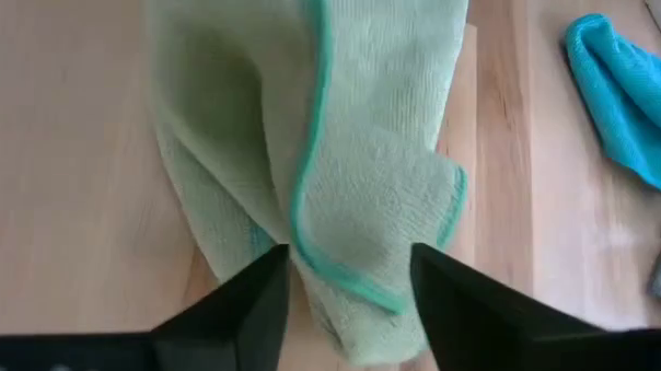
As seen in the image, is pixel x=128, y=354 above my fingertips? No
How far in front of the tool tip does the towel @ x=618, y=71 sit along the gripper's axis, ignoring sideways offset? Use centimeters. 17.1 centimeters
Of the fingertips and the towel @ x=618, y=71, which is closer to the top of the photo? The towel @ x=618, y=71
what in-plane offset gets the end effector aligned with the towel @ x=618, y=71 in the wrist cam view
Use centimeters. Right by 20.4 centimeters; up by 5.2 centimeters
